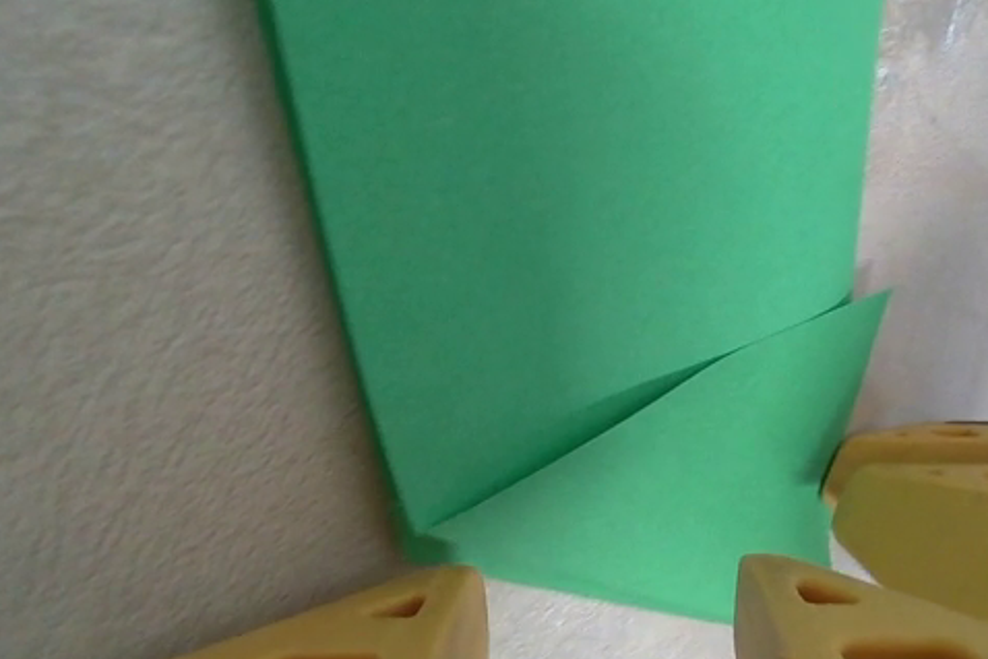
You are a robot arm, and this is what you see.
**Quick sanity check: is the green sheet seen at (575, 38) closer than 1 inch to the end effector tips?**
no

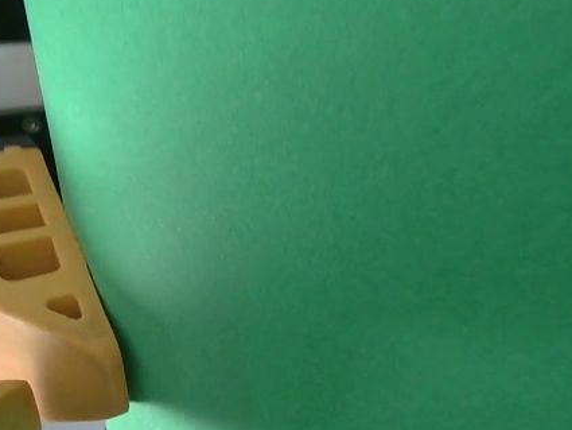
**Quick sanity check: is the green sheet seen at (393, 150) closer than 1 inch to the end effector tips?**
no

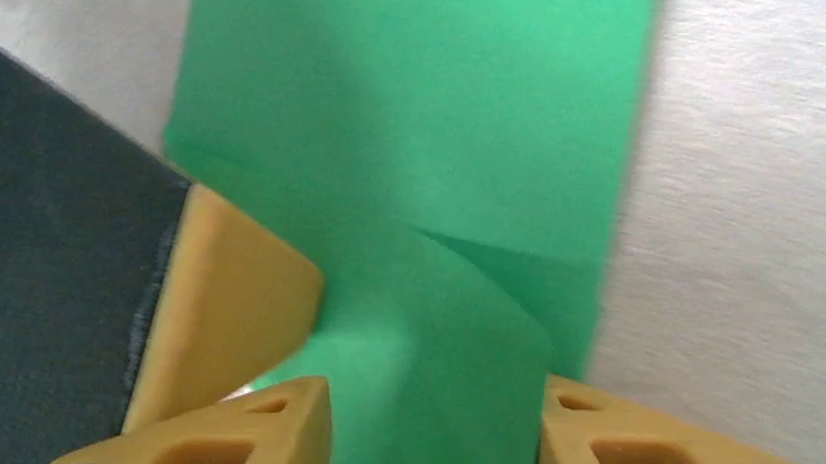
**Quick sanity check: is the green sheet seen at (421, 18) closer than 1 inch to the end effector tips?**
no

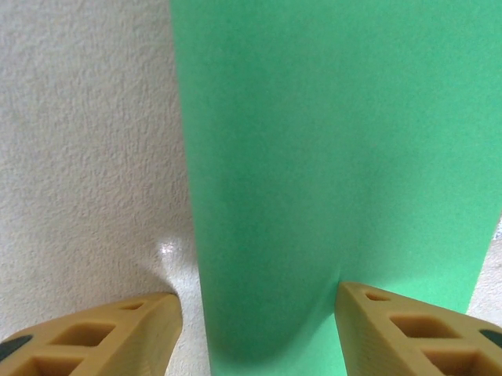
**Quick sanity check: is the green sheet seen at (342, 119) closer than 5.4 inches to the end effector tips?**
yes

